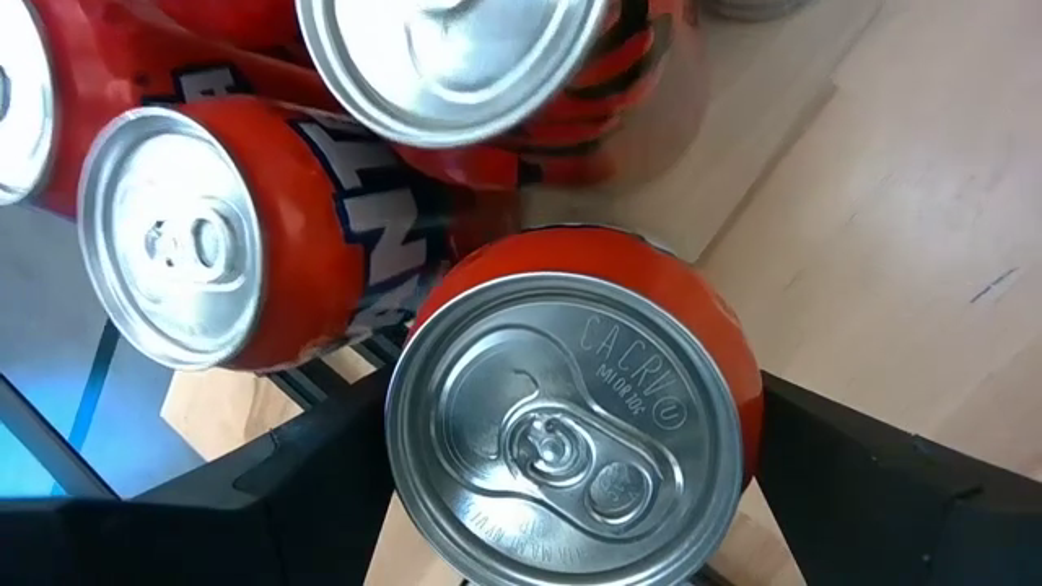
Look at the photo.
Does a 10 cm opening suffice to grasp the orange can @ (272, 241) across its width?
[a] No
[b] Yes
b

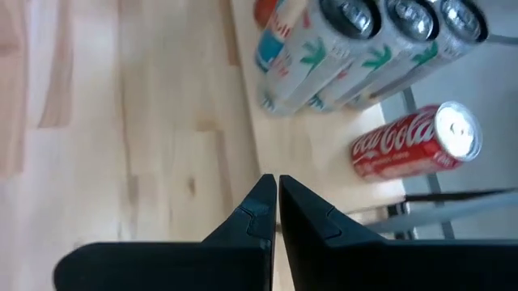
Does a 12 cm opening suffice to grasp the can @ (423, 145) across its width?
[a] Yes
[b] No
a

